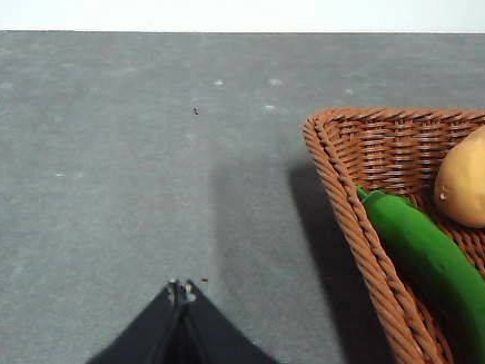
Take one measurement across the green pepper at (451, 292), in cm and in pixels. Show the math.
Real span ≈ 3.3 cm
Edges: (426, 306), (482, 276)
Span in the image = √((482 − 426)² + (306 − 276)²) = 64 px
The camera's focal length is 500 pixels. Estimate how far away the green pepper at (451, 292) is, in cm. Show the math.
Depth = focal length × real span / span in the image = 500 × 3.3 / 64 = 25.8 cm
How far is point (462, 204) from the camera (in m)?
0.309
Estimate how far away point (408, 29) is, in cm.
74.6
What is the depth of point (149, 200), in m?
0.377
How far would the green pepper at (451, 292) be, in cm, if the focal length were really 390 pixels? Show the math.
Depth = focal length × real span / span in the image = 390 × 3.3 / 64 = 20.1 cm
